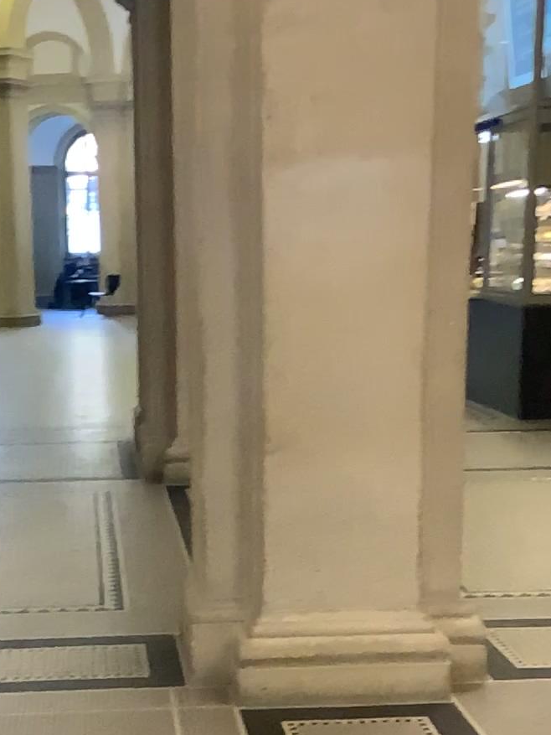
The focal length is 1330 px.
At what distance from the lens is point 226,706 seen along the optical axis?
423 cm

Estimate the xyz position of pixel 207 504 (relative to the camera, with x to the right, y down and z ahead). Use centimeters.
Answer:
(-24, 48, 465)

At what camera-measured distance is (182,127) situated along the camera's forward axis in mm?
4514

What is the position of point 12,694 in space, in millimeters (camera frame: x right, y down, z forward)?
(-870, 1080, 4314)

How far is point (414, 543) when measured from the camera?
4451 millimetres

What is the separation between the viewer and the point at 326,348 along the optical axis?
4303mm

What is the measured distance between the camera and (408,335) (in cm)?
432

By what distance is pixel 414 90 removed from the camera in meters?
4.25

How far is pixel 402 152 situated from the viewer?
4.26 metres

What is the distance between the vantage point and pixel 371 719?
4.15 metres

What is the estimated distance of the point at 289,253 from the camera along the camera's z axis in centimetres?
426
